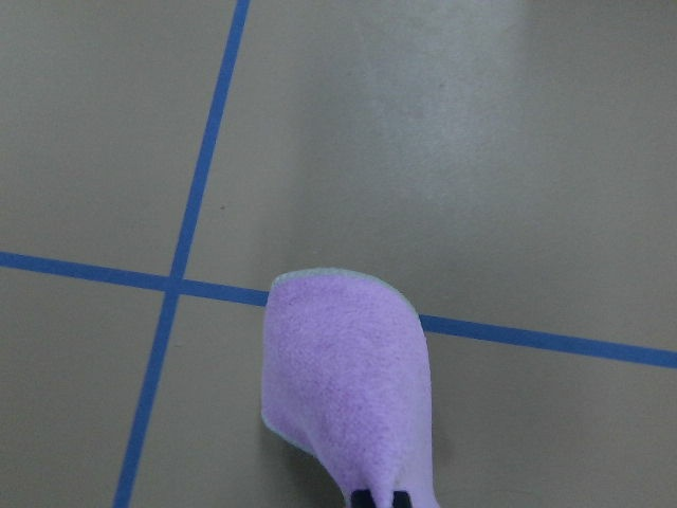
Q1. How far does the camera sit from the point at (489, 386)? Report lengths in metres.
A1. 0.300 m or so.

Q2. What's the z-distance of the point at (494, 103) from the camera? Report lengths in metres.
A2. It's roughly 0.338 m from the lens.

Q3. Depth to the point at (471, 97), please. Report lengths in metres.
A3. Its depth is about 0.340 m.

Q4. How far away from the viewer does the point at (70, 201) sit? Report lengths in metres.
A4. Depth: 0.343 m.

